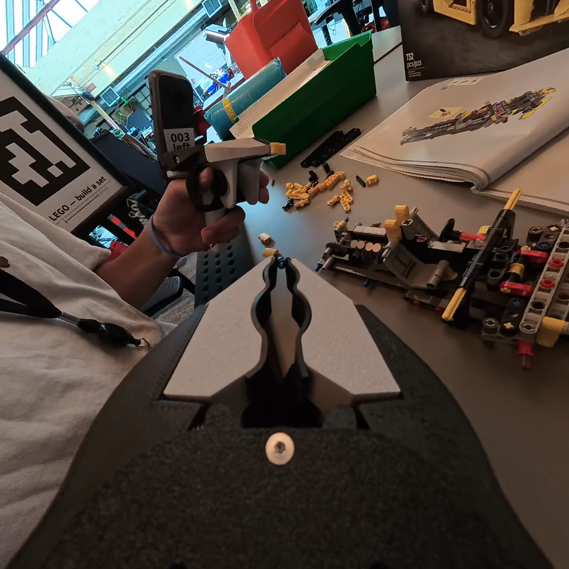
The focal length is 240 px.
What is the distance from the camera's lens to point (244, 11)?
442.4cm

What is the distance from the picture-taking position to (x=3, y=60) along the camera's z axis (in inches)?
17.86

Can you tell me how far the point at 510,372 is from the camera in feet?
0.48

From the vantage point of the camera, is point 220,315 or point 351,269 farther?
point 351,269

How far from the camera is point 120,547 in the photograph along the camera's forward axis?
0.04m

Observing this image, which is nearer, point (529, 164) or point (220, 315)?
point (220, 315)

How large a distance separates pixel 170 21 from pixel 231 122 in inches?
219.98

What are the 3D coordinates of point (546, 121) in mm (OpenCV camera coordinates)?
(238, -148, 217)

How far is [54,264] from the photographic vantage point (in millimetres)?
262

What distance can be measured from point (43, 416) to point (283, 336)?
0.20 metres

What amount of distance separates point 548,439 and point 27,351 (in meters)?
0.35

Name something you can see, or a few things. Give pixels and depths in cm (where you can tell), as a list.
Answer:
- green bin [323,108]: 49.2 cm
- tiny blue pin [280,263]
- half-built car chassis [446,265]: 18.1 cm

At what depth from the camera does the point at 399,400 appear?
6.3 cm

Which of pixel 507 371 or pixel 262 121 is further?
pixel 262 121

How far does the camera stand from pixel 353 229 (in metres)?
0.23

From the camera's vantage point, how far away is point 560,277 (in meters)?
0.14

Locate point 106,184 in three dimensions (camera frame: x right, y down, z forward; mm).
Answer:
(-434, -244, 584)

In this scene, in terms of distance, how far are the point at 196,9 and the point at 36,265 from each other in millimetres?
6738
